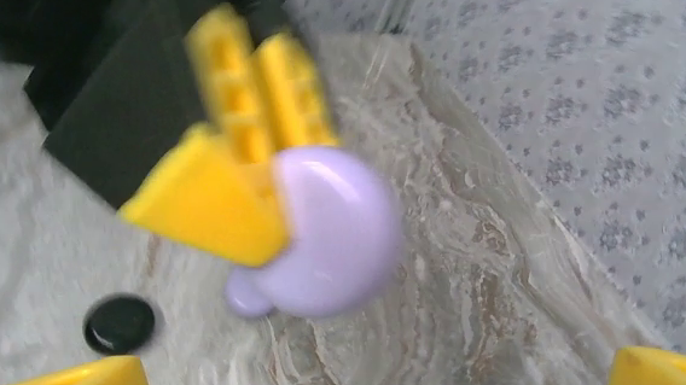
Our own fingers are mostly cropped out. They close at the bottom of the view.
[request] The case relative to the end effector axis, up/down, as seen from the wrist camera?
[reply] Up 1.2 cm
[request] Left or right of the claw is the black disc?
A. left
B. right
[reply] A
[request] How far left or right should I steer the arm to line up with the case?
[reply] Left 0.9 cm
